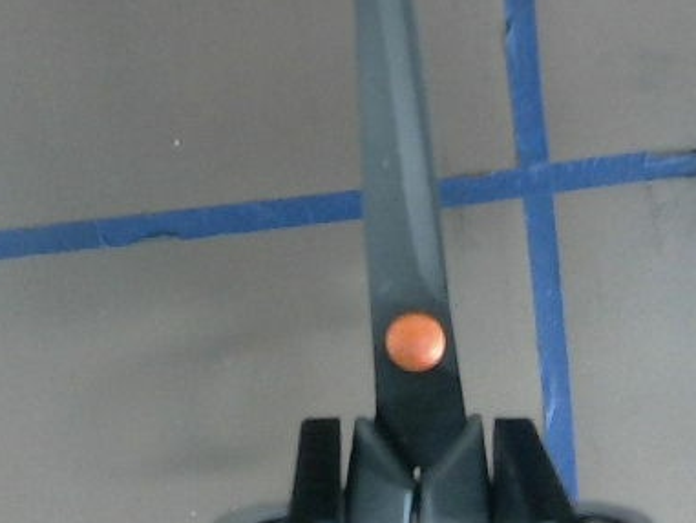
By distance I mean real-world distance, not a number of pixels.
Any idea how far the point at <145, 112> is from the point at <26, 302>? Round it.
Straight line: 7 centimetres.
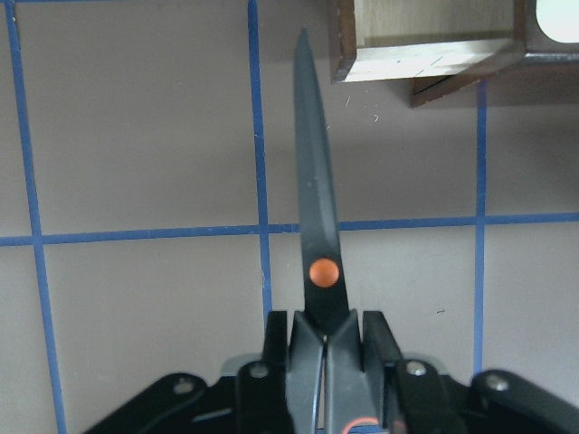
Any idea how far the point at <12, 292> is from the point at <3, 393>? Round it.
Straight line: 12 centimetres.
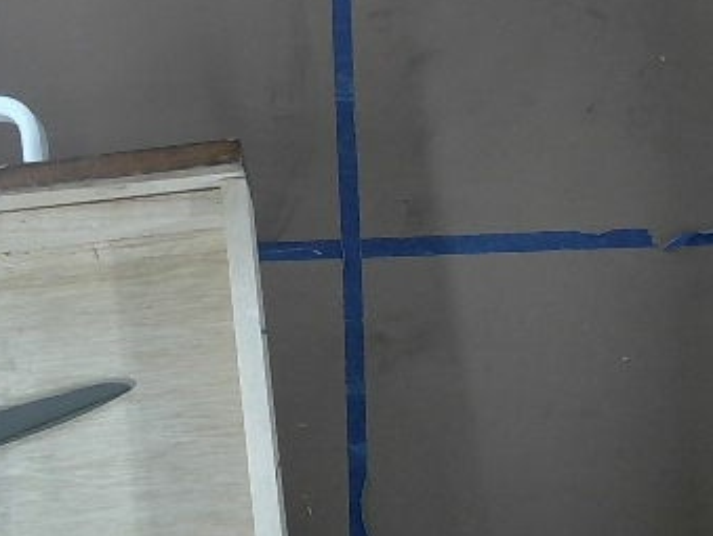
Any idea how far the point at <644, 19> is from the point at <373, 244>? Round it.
Straight line: 18 centimetres.
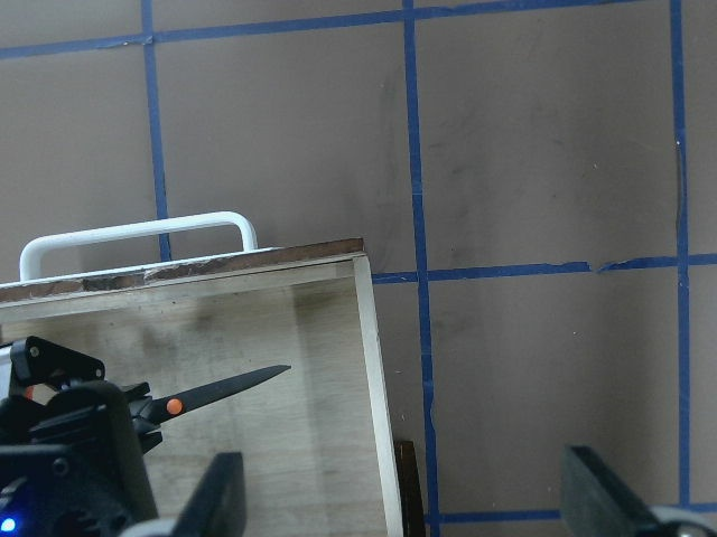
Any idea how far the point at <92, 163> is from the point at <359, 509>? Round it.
Straight line: 40 centimetres.
